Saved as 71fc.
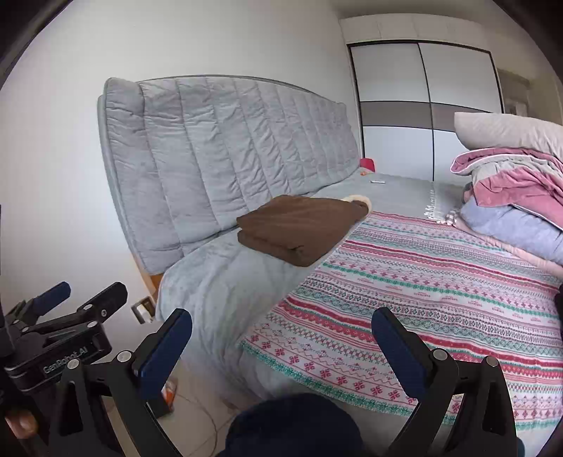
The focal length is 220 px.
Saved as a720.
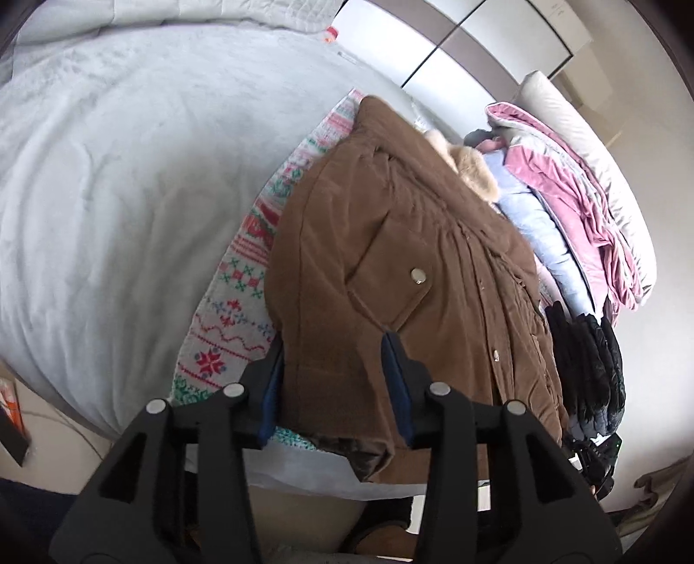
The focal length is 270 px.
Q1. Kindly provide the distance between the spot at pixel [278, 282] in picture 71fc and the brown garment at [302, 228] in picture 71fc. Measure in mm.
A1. 179

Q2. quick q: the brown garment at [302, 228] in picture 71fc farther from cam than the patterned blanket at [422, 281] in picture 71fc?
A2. yes

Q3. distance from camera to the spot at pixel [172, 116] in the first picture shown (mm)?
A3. 527

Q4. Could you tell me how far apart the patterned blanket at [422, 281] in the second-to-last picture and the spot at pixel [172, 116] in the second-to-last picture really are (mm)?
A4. 834

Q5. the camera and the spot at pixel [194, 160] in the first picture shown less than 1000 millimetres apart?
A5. yes

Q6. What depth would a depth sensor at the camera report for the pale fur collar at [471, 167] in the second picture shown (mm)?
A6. 590

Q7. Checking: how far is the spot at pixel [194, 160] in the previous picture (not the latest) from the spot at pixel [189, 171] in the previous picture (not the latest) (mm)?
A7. 42

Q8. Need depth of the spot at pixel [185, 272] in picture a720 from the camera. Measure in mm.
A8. 134

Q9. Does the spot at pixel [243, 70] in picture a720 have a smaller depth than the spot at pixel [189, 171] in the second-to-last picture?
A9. yes

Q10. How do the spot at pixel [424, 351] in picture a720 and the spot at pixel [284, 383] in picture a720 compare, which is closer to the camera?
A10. spot at pixel [284, 383] in picture a720

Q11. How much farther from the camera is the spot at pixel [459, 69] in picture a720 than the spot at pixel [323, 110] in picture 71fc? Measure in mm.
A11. 298

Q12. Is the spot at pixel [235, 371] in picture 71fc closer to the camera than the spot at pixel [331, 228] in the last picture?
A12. no

